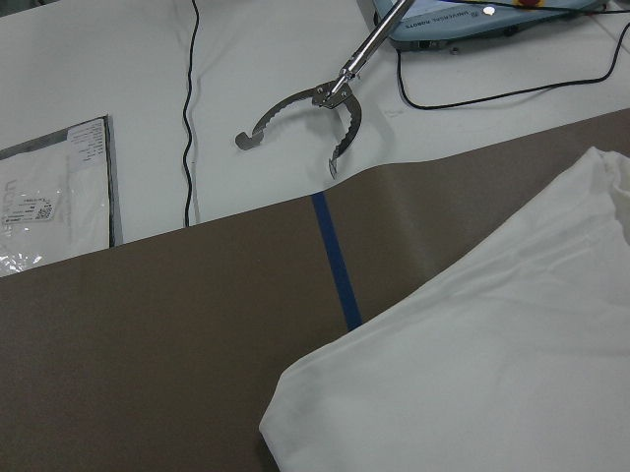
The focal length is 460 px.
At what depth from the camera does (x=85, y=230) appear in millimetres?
516

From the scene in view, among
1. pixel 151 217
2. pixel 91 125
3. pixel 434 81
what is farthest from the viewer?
pixel 91 125

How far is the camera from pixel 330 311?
30.7cm

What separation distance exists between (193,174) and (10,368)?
0.286 meters

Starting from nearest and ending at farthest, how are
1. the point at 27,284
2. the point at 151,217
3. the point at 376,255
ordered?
the point at 376,255 → the point at 27,284 → the point at 151,217

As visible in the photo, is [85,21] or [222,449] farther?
[85,21]

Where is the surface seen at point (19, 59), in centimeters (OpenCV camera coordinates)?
(-48.4, -29.4, 74.4)

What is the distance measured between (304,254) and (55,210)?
0.364m

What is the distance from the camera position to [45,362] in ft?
1.049

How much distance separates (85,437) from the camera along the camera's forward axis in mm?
287

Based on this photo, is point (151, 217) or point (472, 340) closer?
point (472, 340)

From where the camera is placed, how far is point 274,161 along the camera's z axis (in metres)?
0.533

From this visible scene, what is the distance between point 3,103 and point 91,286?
1.656ft

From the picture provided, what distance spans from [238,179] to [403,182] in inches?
9.26

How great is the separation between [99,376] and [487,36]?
0.582m

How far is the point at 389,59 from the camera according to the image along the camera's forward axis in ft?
1.972

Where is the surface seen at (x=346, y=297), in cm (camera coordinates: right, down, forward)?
(2.1, 4.0, 31.0)

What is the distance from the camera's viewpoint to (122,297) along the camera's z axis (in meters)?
0.338

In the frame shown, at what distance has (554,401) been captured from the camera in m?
0.255

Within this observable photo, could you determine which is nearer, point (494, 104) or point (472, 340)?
point (472, 340)

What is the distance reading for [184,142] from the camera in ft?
1.888

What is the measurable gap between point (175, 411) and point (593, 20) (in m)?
0.658

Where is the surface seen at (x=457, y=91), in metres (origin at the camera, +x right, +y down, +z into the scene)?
(0.170, -0.177, 0.550)
